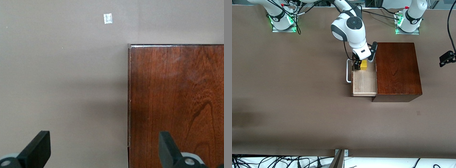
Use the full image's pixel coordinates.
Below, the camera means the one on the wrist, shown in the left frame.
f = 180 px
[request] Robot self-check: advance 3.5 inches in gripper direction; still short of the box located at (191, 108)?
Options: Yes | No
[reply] Yes
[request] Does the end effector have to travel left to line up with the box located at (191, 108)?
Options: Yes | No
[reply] No
